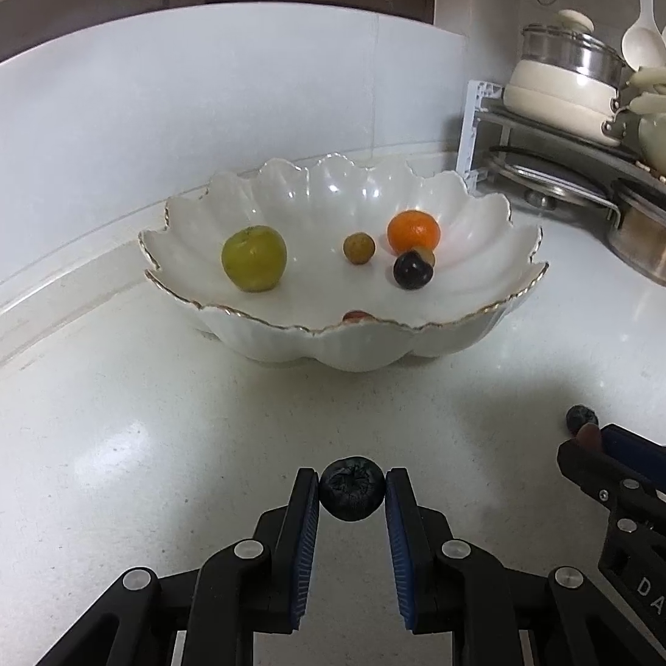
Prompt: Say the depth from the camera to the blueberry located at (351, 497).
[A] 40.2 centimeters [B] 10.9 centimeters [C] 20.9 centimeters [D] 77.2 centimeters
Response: [B]

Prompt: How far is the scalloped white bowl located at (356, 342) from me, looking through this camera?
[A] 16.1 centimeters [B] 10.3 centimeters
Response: [A]

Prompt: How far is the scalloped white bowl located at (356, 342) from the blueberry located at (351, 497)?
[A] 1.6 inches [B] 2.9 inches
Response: [B]

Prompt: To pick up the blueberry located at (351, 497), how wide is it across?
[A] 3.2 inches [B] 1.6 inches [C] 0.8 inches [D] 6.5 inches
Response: [C]

